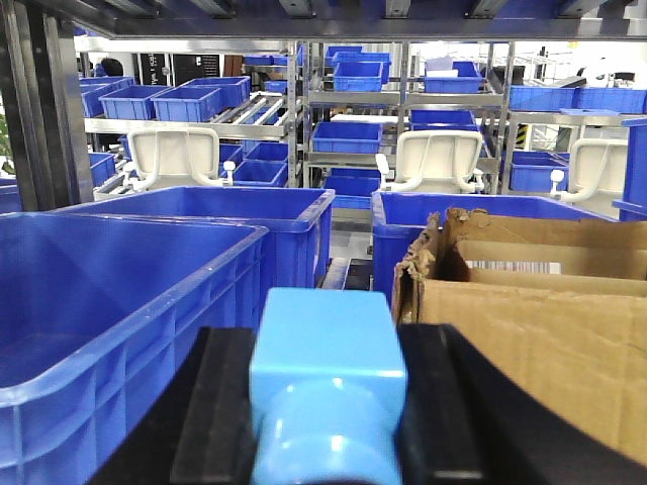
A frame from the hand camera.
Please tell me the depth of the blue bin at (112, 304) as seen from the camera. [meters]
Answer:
approximately 0.634 meters
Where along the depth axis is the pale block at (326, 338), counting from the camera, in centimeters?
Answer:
approximately 10.0 centimeters
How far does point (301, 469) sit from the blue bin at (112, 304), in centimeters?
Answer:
approximately 61.7 centimeters
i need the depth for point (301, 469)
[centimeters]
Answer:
approximately 8.0 centimeters
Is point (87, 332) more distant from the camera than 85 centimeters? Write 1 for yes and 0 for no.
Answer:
0
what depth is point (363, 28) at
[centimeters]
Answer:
approximately 86.8 centimeters
